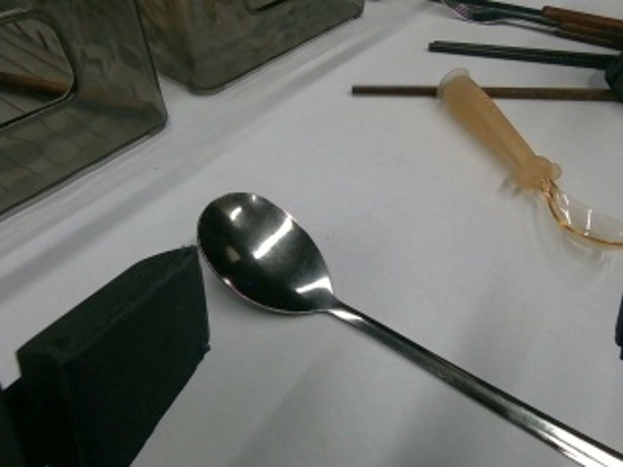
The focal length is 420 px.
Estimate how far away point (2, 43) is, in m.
0.21
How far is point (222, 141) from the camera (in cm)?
19.5
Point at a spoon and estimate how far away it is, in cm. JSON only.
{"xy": [596, 228], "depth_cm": 19.1}
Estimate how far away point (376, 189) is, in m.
0.19
